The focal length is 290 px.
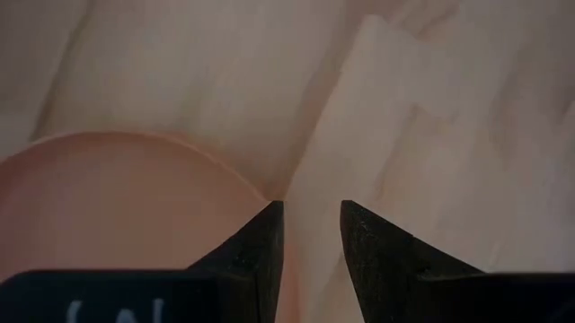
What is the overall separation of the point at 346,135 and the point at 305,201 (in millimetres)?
47

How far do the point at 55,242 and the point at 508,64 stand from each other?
0.975 ft

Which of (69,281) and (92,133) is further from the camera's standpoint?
(92,133)

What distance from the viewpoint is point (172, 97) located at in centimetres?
16.4

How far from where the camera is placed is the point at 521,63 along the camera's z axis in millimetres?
185

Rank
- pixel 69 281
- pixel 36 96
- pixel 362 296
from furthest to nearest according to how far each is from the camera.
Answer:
pixel 36 96 > pixel 362 296 > pixel 69 281

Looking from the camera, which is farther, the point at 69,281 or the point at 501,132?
the point at 501,132

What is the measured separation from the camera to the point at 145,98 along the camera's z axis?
0.163 metres

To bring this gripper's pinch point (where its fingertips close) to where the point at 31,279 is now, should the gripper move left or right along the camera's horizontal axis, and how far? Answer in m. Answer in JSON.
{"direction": "left", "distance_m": 0.041}

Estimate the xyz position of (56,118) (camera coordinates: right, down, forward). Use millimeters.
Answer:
(-129, -25, 159)

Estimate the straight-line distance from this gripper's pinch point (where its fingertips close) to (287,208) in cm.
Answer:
7.0

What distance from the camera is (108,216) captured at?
167mm

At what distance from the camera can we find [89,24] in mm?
155

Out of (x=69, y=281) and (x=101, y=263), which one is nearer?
(x=69, y=281)

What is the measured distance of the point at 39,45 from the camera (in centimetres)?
15.4

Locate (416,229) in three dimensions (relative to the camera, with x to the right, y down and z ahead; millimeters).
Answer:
(83, 42, 190)

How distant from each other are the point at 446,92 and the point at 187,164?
6.49 inches

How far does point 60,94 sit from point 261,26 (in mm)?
117

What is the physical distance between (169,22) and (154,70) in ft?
0.090

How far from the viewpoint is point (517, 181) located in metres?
0.194

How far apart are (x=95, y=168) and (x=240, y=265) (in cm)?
14.5

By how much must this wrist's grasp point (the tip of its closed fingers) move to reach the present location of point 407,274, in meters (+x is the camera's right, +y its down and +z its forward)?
(0.014, 0.003, -0.051)

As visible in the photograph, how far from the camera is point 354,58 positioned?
0.173 metres

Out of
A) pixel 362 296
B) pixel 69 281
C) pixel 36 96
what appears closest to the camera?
pixel 69 281

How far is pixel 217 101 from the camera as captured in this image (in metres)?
0.167

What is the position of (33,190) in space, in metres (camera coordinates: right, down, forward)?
(-0.143, 0.015, 0.161)

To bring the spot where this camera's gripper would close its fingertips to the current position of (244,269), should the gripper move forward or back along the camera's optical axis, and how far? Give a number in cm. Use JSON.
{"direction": "back", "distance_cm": 5.1}
